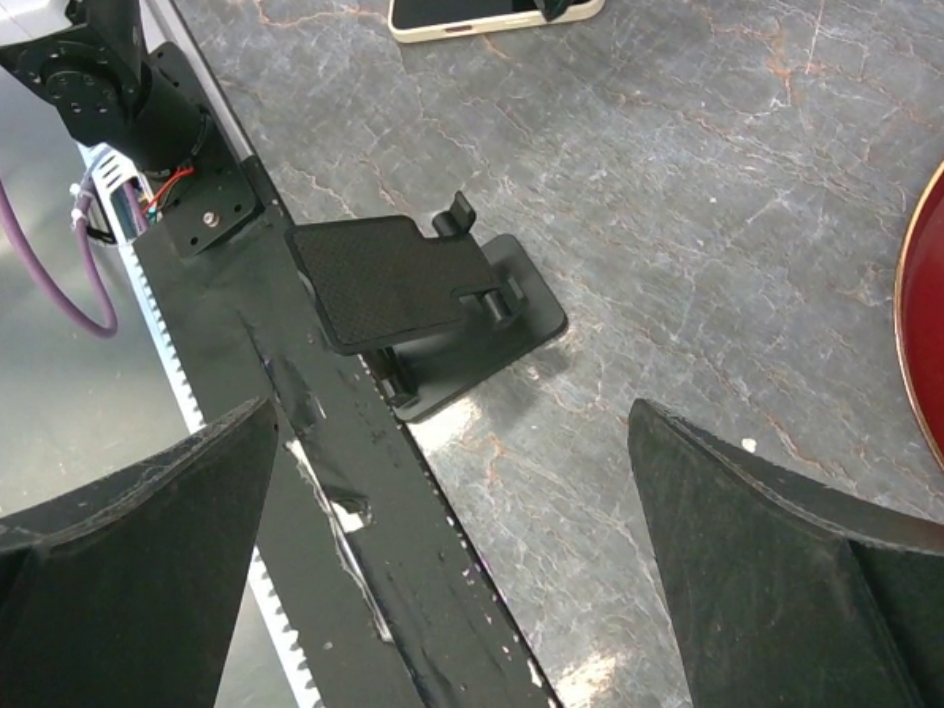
How far should I advance the hand so its fingertips are level with the red plate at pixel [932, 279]?
a) 0.13 m b) 0.58 m c) 0.35 m d) 0.21 m
Answer: a)
What's the approach-axis offset to the phone stand at pixel [439, 311] from the fingertips?
a) 0.10 m b) 0.15 m c) 0.23 m
Answer: a)
Is the red plate sitting left or right of the fingertips?
a) right b) left
Answer: a)
gripper axis vs the phone stand at pixel [439, 311]: inside 0.05 m?
a) Yes b) No
Answer: b)
